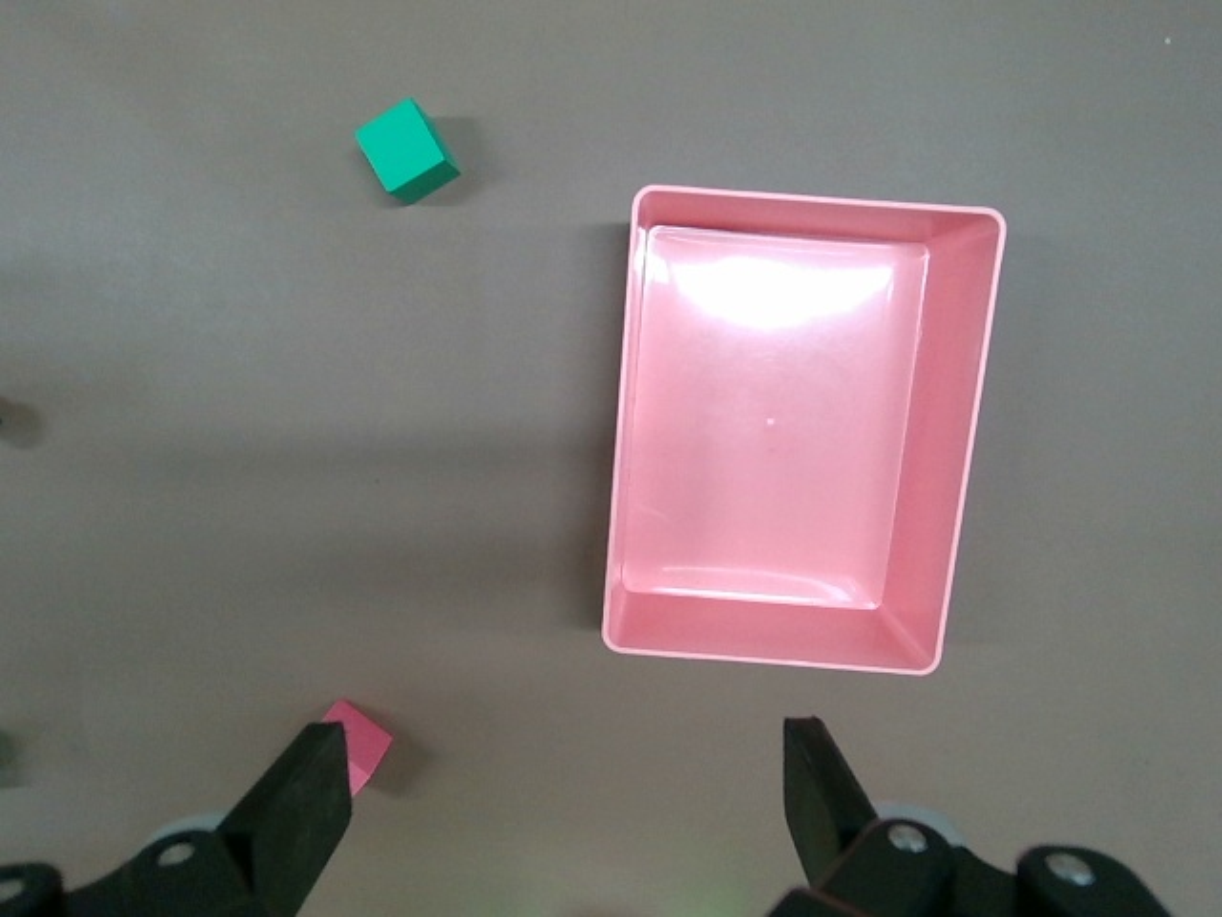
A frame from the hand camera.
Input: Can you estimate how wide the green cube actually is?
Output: About 2.1 inches
